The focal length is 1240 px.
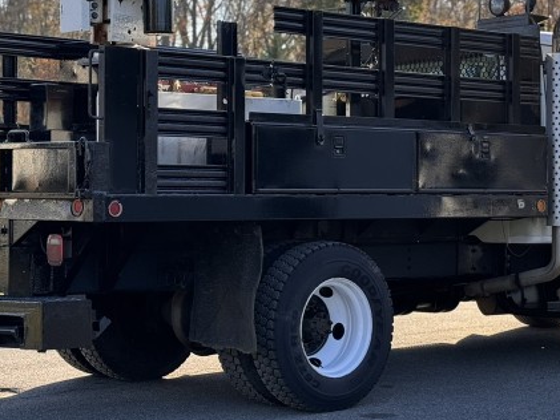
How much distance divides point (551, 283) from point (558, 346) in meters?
1.32

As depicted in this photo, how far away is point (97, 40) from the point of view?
8.38 meters

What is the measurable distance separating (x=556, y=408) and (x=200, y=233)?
2.51 m

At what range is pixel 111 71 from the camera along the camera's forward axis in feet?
22.1

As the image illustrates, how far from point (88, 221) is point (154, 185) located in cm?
46

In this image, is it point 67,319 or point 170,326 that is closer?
point 67,319

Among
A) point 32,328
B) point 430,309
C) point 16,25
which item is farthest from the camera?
point 16,25

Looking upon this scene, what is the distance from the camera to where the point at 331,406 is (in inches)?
303

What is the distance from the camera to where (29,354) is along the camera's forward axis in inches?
422

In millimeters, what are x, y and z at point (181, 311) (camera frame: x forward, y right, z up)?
(7916, -625, -647)

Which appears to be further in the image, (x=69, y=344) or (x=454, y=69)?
(x=454, y=69)

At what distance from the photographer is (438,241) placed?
908 centimetres

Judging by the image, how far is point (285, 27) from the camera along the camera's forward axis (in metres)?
7.61

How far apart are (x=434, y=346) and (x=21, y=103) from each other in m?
4.27

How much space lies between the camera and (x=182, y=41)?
35600 mm

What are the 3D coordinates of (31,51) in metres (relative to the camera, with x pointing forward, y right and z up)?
(8.62, -1.72, 1.10)

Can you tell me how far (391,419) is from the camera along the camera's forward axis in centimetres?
754

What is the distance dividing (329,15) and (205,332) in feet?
6.98

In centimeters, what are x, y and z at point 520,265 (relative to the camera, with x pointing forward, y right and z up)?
(950, 185, -43)

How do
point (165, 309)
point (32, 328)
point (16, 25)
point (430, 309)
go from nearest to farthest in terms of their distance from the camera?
point (32, 328) < point (165, 309) < point (430, 309) < point (16, 25)

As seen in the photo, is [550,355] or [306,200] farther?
[550,355]

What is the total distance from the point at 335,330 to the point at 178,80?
191cm

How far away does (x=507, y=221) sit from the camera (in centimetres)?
922
